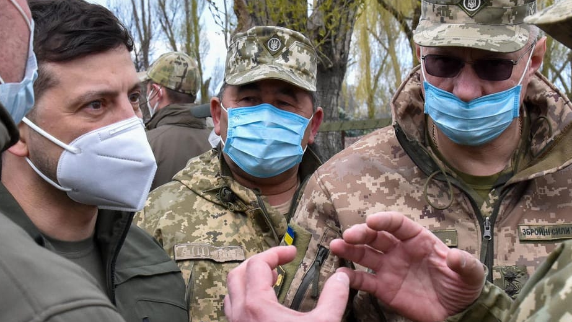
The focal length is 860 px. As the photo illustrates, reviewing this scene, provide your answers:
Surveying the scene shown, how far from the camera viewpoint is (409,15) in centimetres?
1911

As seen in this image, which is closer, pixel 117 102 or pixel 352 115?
pixel 117 102

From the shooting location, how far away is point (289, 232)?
3.14m

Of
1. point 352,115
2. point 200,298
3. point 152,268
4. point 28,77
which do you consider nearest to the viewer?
point 28,77

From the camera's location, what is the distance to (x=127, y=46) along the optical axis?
3104 mm

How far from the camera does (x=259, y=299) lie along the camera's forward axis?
196cm

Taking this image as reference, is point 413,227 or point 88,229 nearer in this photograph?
point 413,227

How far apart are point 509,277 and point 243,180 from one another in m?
1.49

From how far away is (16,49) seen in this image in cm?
168

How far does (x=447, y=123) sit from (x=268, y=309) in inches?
53.5

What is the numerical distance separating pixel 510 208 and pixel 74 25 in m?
1.63

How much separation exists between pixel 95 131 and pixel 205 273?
37.5 inches

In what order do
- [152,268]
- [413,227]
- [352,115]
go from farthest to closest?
[352,115] > [152,268] > [413,227]

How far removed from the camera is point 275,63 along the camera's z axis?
3936mm

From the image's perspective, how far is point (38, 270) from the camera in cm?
123

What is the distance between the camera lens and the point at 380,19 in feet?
72.2

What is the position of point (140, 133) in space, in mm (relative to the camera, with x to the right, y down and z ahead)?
(-502, -95, 2979)

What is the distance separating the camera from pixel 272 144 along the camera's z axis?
3.86 m

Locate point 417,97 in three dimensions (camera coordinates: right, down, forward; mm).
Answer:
(495, -239, 3255)

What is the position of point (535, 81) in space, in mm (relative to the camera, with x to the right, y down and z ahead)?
(927, -294, 3217)

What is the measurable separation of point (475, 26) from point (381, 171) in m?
0.61

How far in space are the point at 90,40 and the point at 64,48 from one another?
92mm

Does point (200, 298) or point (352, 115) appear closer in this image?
point (200, 298)
